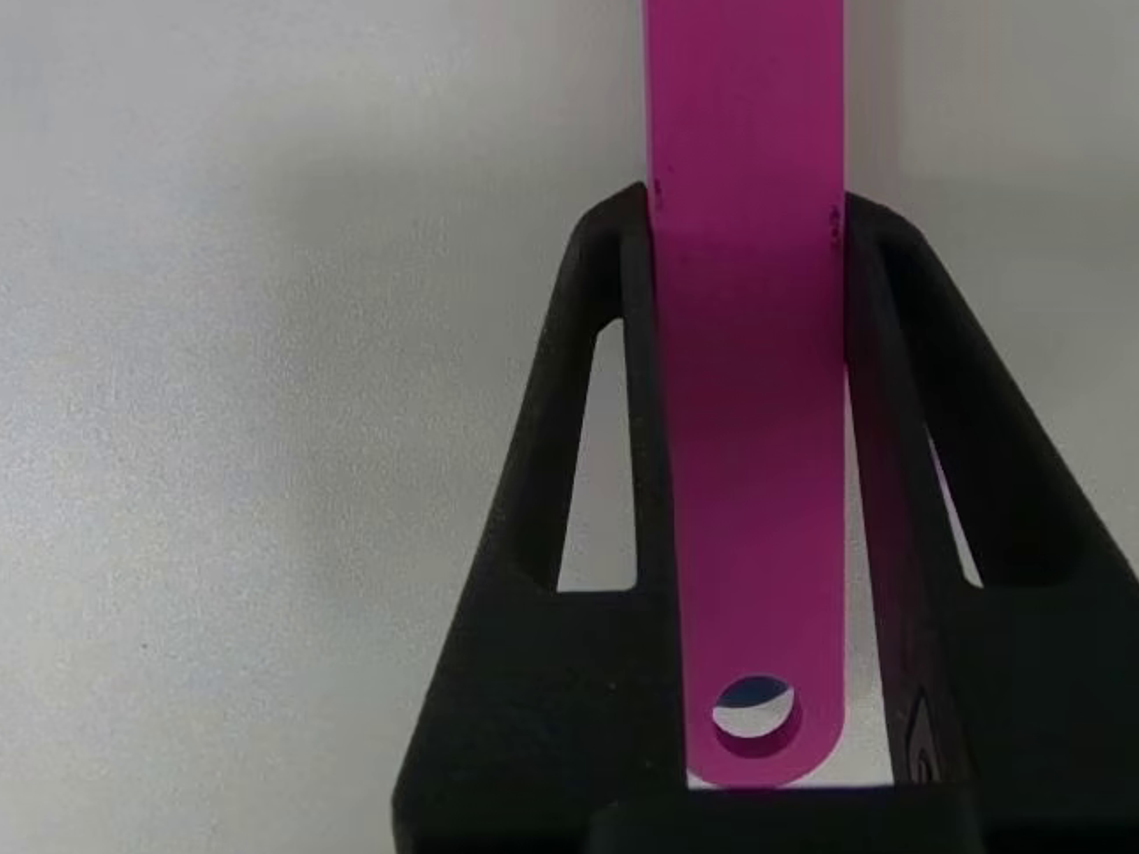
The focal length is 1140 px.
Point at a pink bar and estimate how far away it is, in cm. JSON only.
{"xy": [740, 6], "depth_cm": 10.6}
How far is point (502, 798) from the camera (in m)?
0.065
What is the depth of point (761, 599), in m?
0.120
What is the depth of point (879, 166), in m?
0.124
